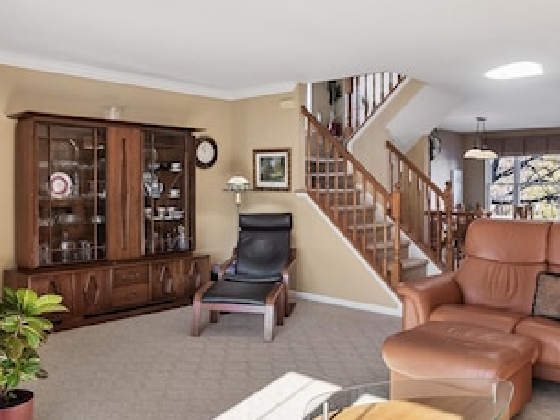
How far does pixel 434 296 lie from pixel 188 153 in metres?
3.09

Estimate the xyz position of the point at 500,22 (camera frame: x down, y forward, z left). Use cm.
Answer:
(-133, 368, -156)

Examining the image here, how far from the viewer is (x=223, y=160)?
637 cm

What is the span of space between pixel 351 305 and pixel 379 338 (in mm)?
1115

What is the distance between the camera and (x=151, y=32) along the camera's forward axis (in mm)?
3861

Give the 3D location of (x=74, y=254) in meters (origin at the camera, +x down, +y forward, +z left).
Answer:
(0.41, 4.83, 1.93)

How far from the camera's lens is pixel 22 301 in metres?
2.44

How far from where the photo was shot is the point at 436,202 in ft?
23.2

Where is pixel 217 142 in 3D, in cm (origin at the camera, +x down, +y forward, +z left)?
(-83, 629, 77)

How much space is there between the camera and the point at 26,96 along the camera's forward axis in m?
4.66

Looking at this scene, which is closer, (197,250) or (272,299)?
(272,299)

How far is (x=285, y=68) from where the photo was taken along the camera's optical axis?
17.0ft

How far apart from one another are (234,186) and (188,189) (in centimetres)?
60

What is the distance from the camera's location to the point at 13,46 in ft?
14.0

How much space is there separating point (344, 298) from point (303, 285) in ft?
1.79

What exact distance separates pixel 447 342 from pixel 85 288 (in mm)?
3220

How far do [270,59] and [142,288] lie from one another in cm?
255

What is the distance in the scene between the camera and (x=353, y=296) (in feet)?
18.1

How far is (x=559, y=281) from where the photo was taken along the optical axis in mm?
3408

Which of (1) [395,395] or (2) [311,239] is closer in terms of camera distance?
(1) [395,395]

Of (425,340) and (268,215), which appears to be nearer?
(425,340)

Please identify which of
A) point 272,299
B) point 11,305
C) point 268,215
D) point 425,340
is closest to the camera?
point 11,305

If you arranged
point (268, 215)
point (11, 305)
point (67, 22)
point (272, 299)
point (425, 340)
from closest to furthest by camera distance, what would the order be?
point (11, 305) < point (425, 340) < point (67, 22) < point (272, 299) < point (268, 215)
